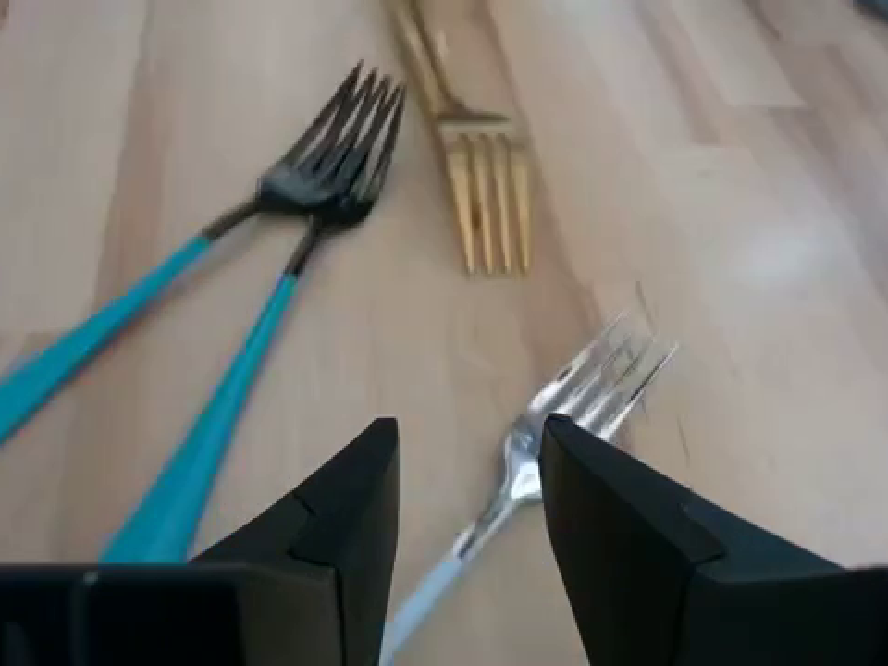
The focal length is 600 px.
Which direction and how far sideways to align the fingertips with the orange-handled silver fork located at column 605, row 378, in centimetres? 4.1 right
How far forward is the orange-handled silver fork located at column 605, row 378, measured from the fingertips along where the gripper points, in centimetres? 5.8
